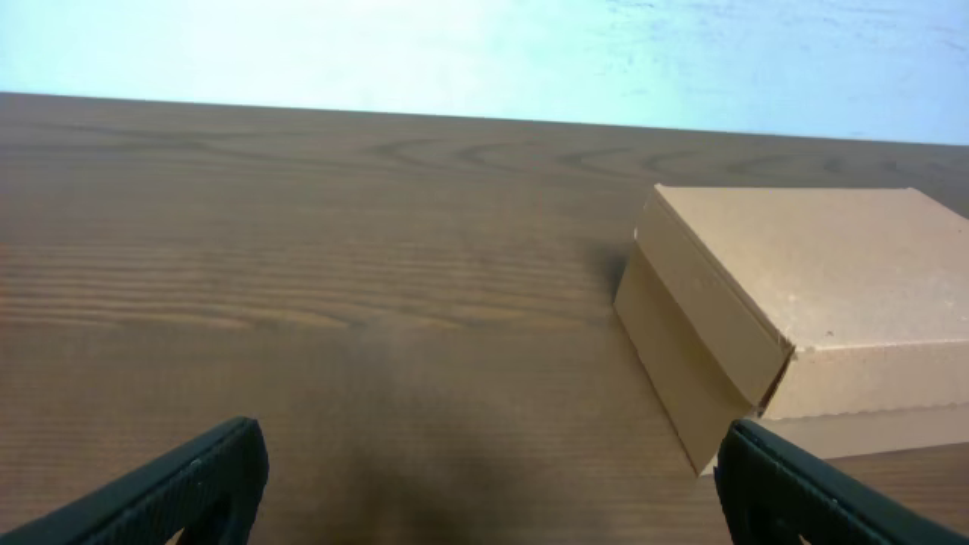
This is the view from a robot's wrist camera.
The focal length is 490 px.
> Compared with the jaws, is the box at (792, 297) on the left or the right?
right
> How far past the fingertips, in the pointing direction, is the box, in centimeters? Number only.
12.1
